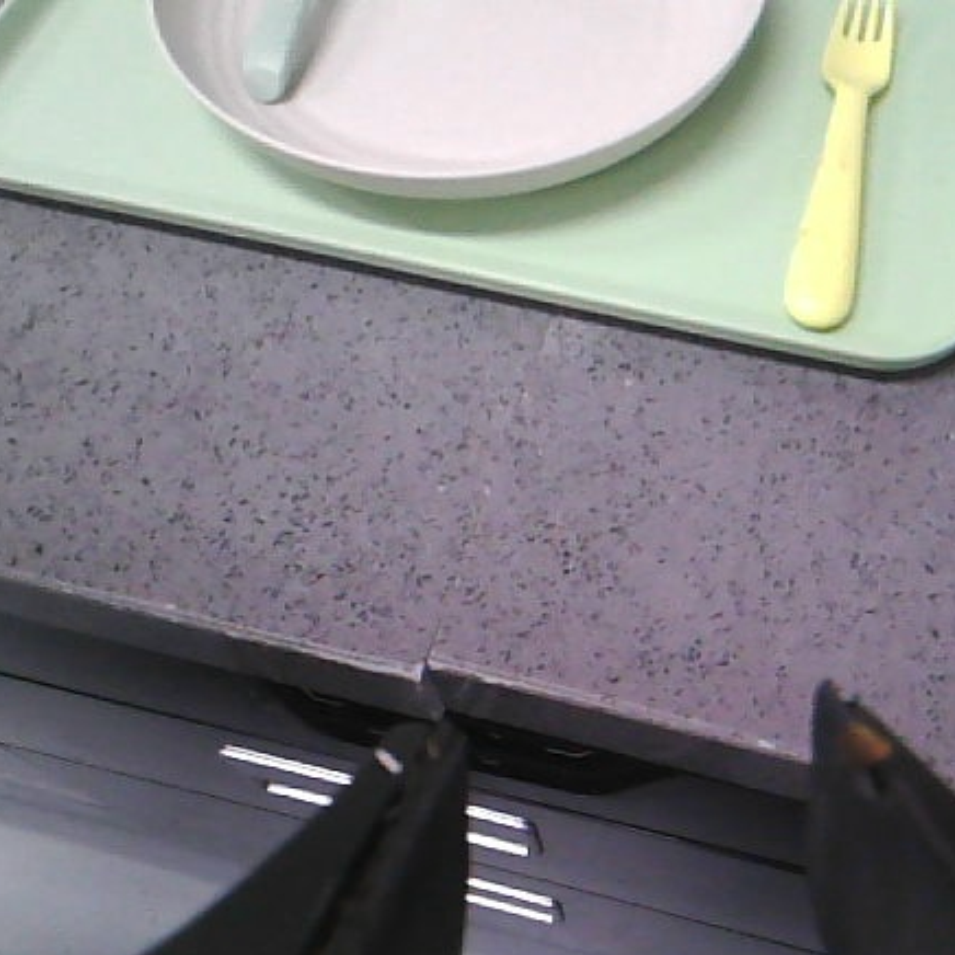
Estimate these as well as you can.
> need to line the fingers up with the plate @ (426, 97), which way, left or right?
left
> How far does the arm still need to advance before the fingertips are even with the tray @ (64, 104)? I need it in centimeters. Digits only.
32.7
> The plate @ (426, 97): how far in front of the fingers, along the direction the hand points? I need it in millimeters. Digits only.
328
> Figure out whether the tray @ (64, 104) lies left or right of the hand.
left
